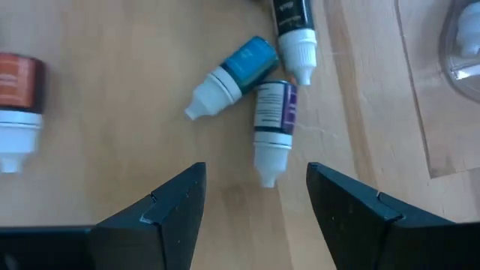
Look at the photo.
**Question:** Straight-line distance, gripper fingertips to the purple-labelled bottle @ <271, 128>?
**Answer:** About 2.1 centimeters.

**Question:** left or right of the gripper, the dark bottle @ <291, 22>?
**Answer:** Right.

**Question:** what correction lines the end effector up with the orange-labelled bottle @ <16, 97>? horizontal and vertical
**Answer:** Left: 9.9 centimeters / up: 3.6 centimeters.

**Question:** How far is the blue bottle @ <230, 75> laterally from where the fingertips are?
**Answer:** Left: 1.4 centimeters.

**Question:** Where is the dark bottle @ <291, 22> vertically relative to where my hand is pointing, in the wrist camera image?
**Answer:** Up: 6.5 centimeters.

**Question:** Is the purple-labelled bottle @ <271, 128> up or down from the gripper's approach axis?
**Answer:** Up.

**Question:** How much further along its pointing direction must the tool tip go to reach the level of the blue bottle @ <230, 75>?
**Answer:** About 1.4 centimeters.

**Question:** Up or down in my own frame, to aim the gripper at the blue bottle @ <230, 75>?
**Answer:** Up.

